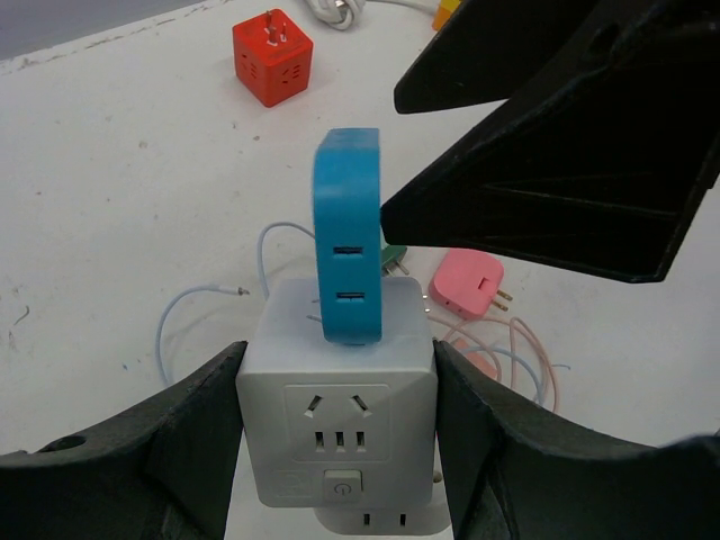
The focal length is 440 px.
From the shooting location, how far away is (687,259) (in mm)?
475

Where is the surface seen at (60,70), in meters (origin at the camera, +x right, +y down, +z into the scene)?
(-0.312, -0.207, 0.441)

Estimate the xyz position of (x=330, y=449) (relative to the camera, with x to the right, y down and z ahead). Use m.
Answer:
(-0.011, 0.053, 0.132)

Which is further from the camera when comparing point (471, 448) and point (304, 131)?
point (304, 131)

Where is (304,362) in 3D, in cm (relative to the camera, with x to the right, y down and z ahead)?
(-1.8, 2.5, 12.3)

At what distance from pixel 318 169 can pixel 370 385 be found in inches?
2.37

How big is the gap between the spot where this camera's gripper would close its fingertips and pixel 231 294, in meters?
0.251

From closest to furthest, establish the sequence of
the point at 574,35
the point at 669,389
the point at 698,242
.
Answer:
the point at 574,35 < the point at 669,389 < the point at 698,242

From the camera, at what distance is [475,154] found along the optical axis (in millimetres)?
112

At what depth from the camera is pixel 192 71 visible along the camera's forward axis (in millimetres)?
468

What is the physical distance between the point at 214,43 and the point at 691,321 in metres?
0.593

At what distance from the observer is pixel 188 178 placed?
41.4cm

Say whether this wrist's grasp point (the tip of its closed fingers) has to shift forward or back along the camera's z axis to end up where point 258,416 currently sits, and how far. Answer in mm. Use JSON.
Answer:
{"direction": "back", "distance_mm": 22}

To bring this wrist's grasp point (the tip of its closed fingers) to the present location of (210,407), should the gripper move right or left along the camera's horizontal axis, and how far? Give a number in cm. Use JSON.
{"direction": "left", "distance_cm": 2.9}

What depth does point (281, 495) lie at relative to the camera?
0.456 ft

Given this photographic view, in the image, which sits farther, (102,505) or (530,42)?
(530,42)

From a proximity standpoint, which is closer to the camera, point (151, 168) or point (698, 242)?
point (151, 168)

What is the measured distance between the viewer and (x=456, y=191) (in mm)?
122

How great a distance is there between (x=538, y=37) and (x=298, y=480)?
179 millimetres

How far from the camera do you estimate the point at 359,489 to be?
5.37 inches

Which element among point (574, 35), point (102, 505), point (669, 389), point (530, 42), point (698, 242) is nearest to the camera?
point (102, 505)

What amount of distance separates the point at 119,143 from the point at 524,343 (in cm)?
42.7

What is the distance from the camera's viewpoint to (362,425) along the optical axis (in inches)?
5.04

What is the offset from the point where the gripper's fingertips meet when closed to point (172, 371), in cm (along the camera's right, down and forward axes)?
(-14.4, 5.2, 19.2)

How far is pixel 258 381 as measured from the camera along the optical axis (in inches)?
4.78

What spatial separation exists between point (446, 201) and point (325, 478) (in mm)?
91

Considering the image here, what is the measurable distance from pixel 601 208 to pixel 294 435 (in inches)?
4.16
